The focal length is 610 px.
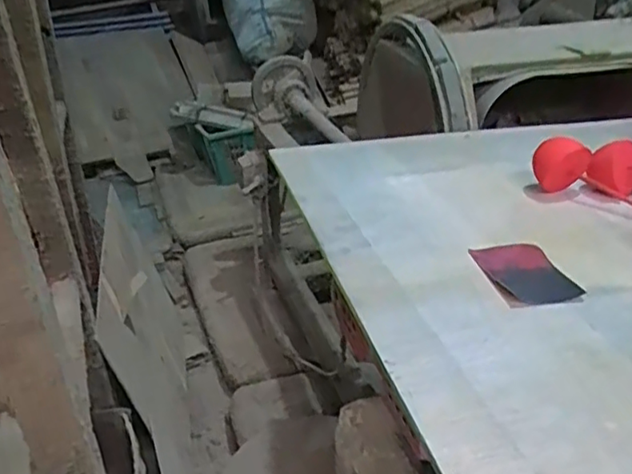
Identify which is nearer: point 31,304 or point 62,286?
point 31,304

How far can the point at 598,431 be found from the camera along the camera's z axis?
0.228m

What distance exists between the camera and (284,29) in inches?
109.80

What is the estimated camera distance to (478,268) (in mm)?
340

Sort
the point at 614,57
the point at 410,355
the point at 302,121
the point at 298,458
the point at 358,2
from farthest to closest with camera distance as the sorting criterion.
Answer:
the point at 358,2 → the point at 302,121 → the point at 298,458 → the point at 614,57 → the point at 410,355

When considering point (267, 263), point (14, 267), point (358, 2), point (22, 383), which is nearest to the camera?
point (14, 267)

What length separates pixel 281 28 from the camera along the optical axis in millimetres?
2799

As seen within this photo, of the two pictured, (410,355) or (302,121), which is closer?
(410,355)

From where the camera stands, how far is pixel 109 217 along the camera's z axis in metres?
1.173

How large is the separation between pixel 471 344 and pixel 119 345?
33.72 inches

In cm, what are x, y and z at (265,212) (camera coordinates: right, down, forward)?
(-12.8, -6.1, 152.3)

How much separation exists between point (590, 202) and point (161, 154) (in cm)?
211.7

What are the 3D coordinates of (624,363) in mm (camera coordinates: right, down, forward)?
(135, 55, 265)

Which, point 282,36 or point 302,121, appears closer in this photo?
point 302,121

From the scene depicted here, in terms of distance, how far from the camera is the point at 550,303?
0.308m

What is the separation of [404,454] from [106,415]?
22.05 inches

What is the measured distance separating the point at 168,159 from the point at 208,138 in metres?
0.333

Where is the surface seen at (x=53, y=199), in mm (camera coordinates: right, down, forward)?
(-304, -43, 701)

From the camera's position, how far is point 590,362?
0.265 m

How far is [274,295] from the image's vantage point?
1540 millimetres

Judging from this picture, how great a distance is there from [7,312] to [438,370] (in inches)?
11.77

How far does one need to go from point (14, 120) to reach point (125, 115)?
204.6cm

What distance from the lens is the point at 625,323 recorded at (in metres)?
0.292
